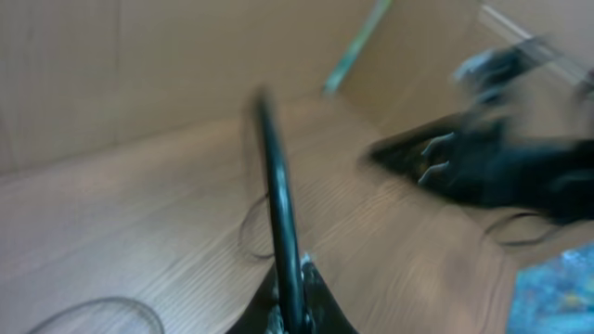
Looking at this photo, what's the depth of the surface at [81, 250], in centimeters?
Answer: It's roughly 43.6 cm from the lens.
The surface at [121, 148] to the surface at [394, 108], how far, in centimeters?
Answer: Around 78.1 cm.
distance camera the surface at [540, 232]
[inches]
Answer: Depth: 32.8 in.
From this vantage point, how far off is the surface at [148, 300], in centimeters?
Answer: Roughly 43.2 cm from the viewpoint.
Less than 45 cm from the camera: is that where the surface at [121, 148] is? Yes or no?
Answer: No
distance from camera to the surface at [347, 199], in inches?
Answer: Estimated at 29.7 in.
